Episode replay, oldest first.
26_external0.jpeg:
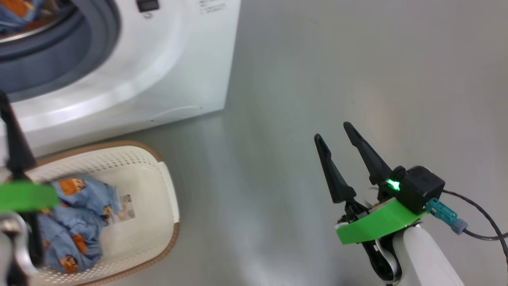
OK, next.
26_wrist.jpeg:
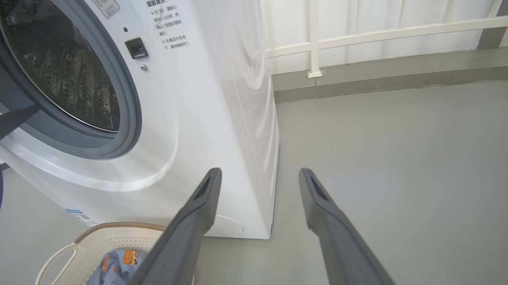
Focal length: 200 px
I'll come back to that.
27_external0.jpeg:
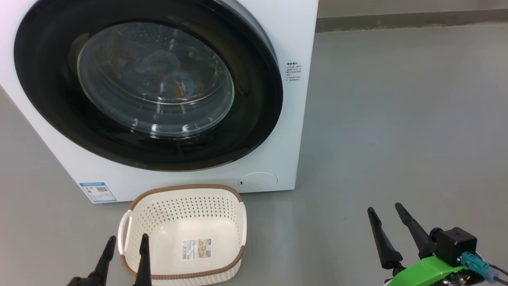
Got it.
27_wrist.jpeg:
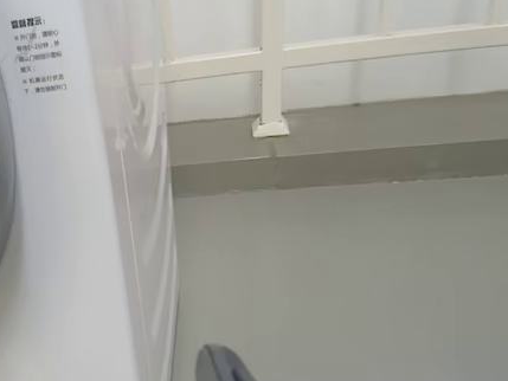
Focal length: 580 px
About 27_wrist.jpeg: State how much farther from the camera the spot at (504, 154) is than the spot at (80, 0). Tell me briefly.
About 890 millimeters further away.
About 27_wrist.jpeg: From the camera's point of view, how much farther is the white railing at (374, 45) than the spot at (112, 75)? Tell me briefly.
800 millimeters, approximately.
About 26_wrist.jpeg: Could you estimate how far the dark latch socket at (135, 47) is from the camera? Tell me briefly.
Roughly 220 millimeters.
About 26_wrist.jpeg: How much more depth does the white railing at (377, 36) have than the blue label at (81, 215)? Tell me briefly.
317 millimeters farther.
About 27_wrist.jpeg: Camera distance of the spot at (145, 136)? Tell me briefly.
523 millimeters, roughly.
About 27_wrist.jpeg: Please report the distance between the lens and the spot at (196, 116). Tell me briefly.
1261 millimeters.
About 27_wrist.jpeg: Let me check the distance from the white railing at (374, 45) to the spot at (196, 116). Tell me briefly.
Just about 344 millimeters.
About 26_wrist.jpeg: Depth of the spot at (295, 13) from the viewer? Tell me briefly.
About 841 millimeters from the camera.
